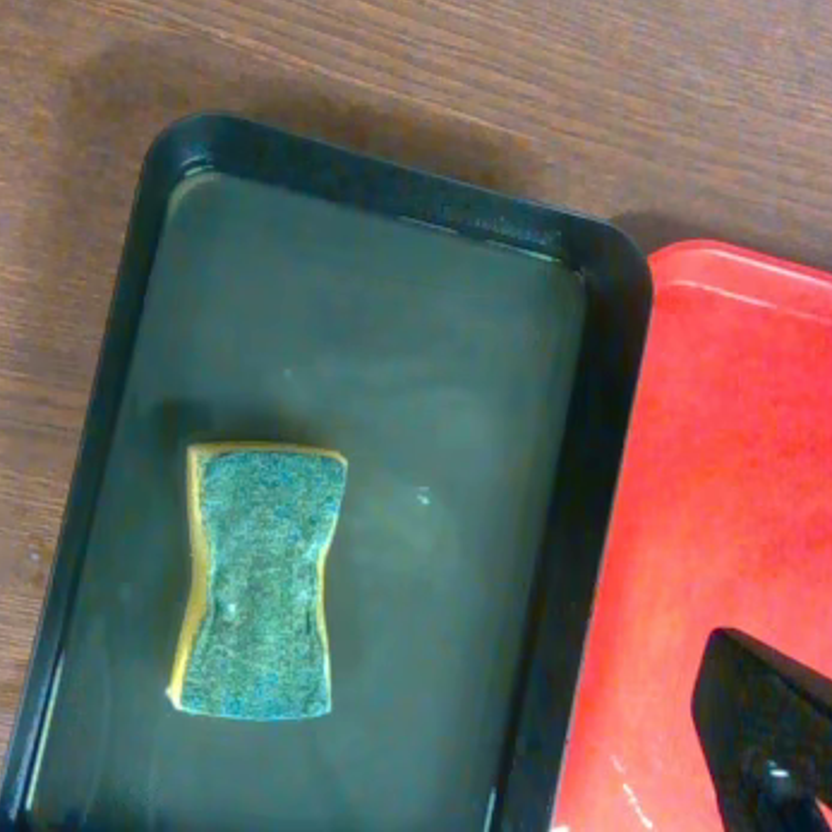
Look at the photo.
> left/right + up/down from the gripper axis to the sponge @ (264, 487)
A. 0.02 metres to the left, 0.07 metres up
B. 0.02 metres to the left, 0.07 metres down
B
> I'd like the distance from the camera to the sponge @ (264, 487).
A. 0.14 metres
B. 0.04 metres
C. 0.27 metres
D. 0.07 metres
C
